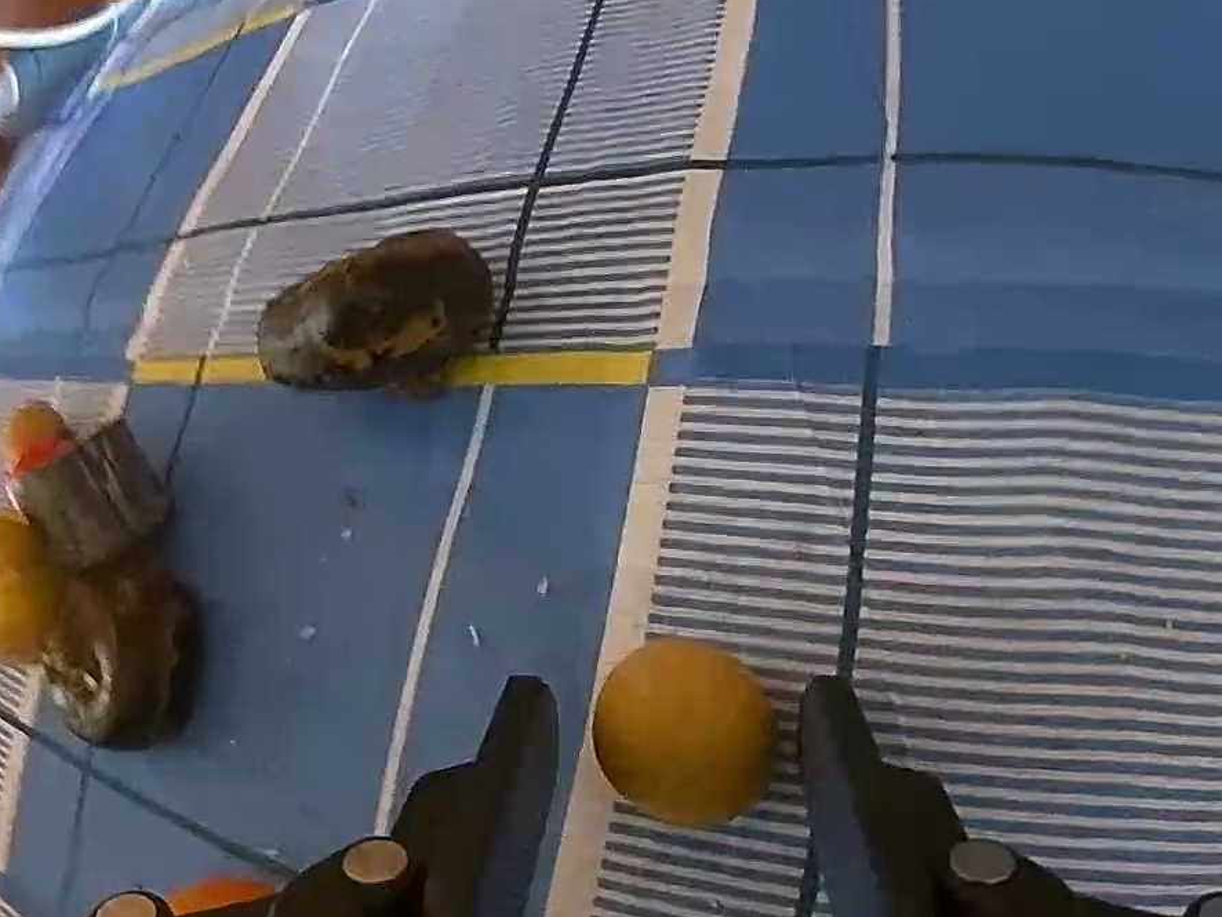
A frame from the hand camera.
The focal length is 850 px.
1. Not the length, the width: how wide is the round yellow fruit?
3 centimetres
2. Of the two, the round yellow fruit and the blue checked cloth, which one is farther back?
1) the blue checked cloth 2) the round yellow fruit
1
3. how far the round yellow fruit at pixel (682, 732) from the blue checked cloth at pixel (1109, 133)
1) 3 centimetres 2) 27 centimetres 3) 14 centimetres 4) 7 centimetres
3
